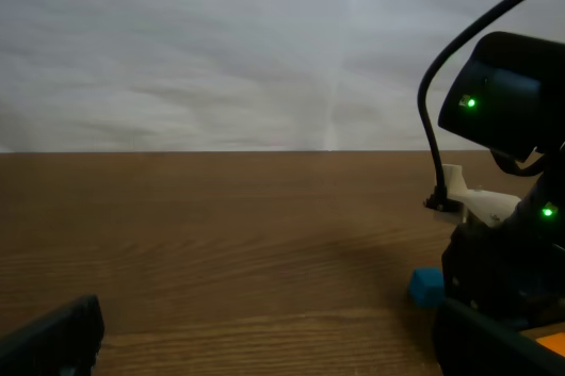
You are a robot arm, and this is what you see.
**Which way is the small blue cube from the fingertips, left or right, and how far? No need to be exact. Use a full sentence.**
The lateral offset of the small blue cube from the gripper fingertips is 145 millimeters right.

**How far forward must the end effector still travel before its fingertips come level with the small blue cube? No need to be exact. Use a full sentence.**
In the gripper's forward direction, the gap from the tips to the small blue cube measures 194 millimeters.

